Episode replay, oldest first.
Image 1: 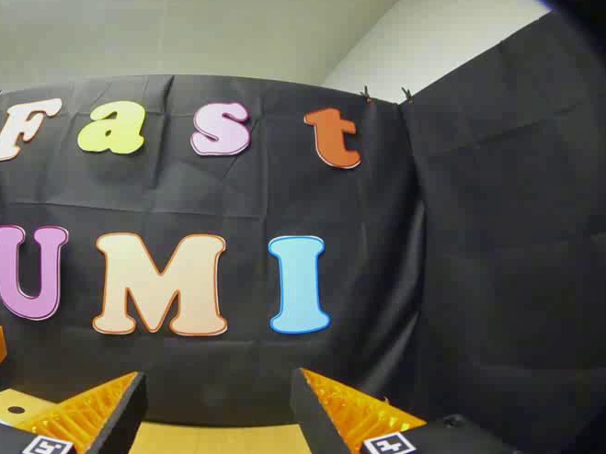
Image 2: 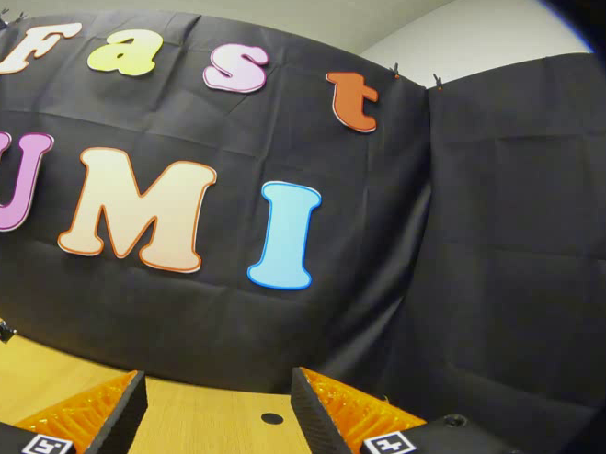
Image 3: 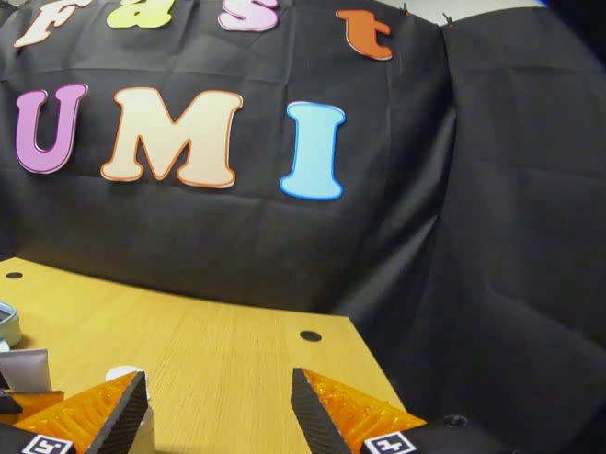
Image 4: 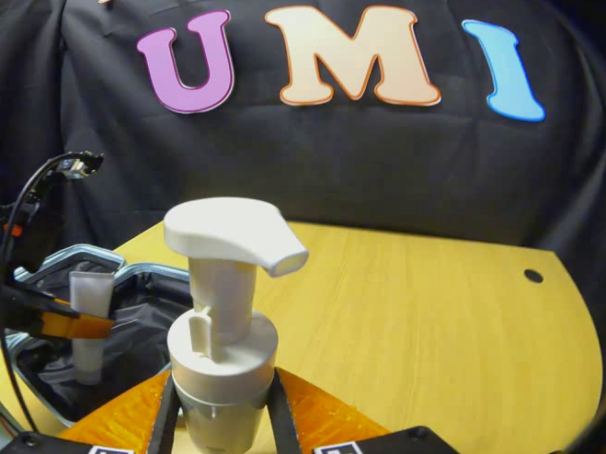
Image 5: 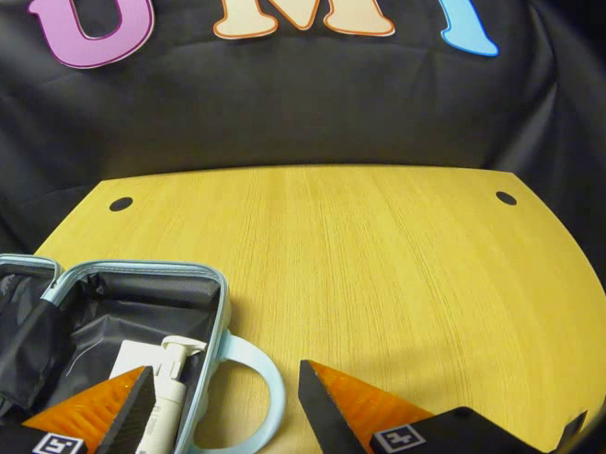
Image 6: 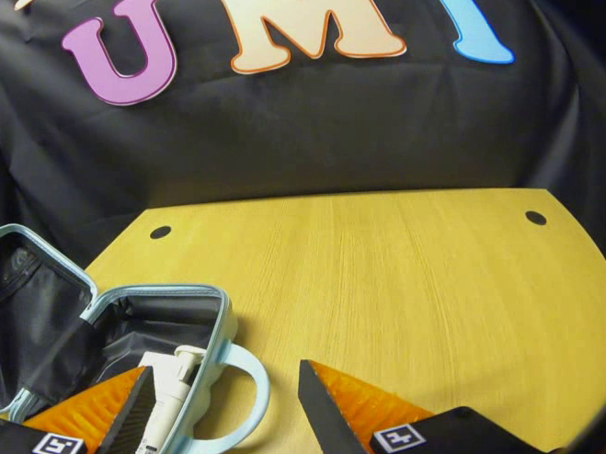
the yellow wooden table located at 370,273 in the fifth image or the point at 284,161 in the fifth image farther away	The point at 284,161 in the fifth image
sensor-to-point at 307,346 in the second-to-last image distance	31.2 centimeters
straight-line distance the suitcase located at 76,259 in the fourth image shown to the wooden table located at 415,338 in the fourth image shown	68.1 centimeters
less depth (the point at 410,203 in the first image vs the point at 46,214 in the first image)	The point at 46,214 in the first image
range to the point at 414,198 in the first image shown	108.9 centimeters
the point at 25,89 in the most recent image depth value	44.1 centimeters
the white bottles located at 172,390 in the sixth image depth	24.6 centimeters
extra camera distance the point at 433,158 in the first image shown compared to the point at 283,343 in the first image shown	33.2 centimeters
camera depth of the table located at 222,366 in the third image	47.4 centimeters
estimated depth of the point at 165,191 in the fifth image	57.9 centimeters
